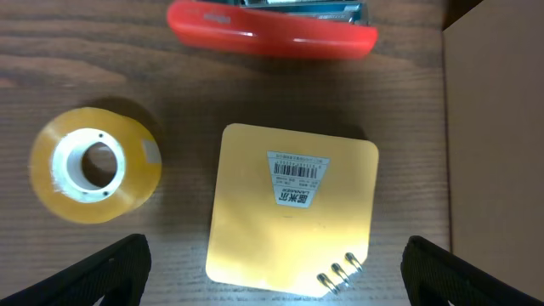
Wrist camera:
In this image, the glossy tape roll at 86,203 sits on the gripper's left.
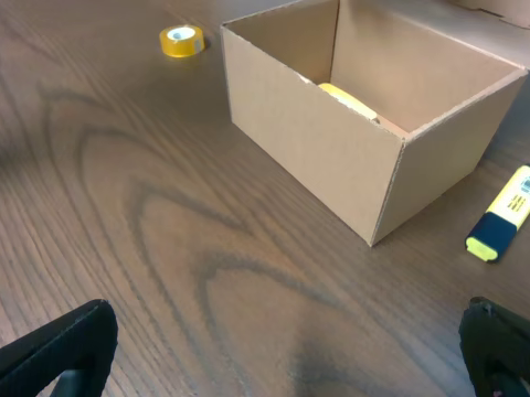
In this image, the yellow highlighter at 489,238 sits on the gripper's right.
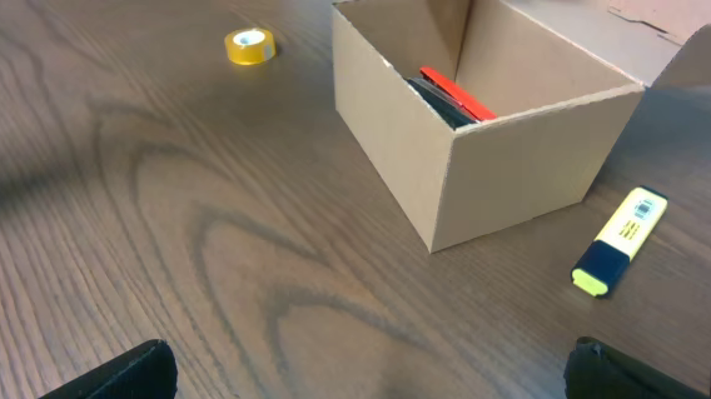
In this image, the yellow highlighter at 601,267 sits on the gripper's right.
